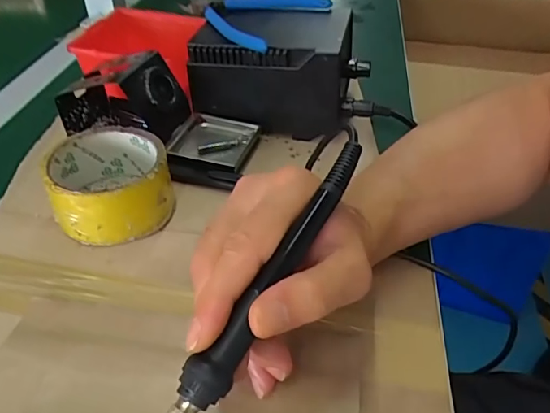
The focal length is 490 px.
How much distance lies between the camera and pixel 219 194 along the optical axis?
394 millimetres

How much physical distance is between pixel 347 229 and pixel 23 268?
224mm

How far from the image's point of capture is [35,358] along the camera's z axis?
0.918ft

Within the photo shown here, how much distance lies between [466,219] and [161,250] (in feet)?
0.73

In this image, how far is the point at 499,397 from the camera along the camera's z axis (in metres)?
0.37

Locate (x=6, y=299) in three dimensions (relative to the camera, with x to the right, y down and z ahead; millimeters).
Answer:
(-170, 59, 312)

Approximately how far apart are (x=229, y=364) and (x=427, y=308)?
0.16m

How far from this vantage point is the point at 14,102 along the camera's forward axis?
0.58 meters

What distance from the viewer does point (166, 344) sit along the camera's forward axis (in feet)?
0.95

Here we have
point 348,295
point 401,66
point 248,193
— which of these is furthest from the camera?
point 401,66

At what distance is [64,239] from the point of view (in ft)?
1.16

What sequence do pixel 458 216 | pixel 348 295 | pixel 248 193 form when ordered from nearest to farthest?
pixel 348 295 → pixel 248 193 → pixel 458 216

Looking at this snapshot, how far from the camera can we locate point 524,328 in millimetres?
1216

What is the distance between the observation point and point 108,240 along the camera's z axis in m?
0.35

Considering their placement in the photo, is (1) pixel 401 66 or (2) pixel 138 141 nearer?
(2) pixel 138 141

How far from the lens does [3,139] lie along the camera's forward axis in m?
0.55

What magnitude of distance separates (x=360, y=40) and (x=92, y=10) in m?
0.38

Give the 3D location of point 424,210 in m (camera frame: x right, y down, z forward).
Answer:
(0.101, 0.003, 0.324)

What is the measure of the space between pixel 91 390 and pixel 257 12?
0.39m

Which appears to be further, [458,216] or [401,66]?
[401,66]

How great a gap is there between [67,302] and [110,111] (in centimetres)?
23.6

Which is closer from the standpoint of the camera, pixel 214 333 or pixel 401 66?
pixel 214 333

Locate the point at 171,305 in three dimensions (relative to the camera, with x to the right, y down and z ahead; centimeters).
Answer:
(-6.6, 6.3, 31.2)
